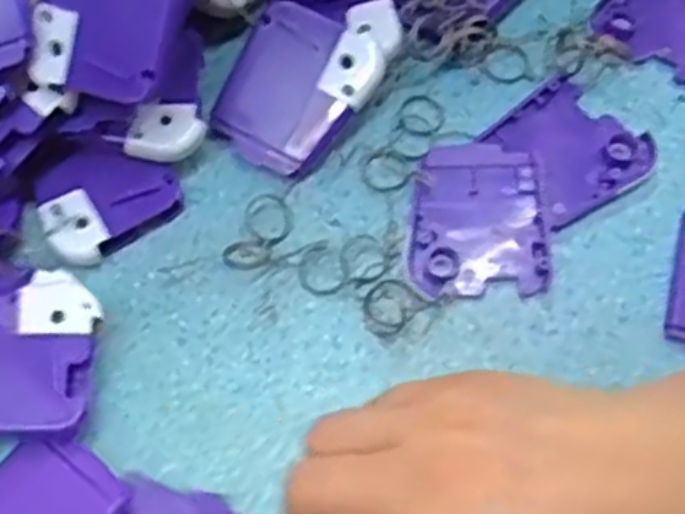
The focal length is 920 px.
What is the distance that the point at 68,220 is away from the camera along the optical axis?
1.097 ft

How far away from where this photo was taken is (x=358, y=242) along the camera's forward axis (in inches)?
13.67

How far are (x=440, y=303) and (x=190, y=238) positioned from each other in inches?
3.83

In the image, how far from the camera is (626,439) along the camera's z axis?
0.846ft

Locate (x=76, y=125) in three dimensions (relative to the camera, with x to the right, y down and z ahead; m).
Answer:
(-0.098, -0.048, 0.329)

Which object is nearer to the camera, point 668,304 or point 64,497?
point 64,497

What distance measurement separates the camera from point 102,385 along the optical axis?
0.323 metres

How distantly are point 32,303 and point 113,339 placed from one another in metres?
0.033

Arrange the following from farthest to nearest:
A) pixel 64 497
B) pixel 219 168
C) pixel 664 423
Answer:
pixel 219 168 > pixel 64 497 > pixel 664 423

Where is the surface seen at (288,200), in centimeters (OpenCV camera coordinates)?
(-2.1, -2.2, 35.4)

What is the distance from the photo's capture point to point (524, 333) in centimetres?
34.1

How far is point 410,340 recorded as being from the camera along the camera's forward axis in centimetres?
33.6

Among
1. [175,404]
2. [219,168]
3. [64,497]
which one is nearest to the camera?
[64,497]

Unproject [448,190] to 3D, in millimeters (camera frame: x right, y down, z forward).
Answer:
(40, -26, 355)

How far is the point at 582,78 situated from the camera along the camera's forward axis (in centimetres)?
38.3

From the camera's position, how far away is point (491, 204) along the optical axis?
354 millimetres

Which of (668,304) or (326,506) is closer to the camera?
(326,506)

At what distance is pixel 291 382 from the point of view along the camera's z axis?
32.9 centimetres

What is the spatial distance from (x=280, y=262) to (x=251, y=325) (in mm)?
26

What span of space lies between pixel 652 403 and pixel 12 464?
7.84 inches

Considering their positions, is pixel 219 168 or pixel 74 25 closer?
pixel 74 25

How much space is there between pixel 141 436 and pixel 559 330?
0.505ft
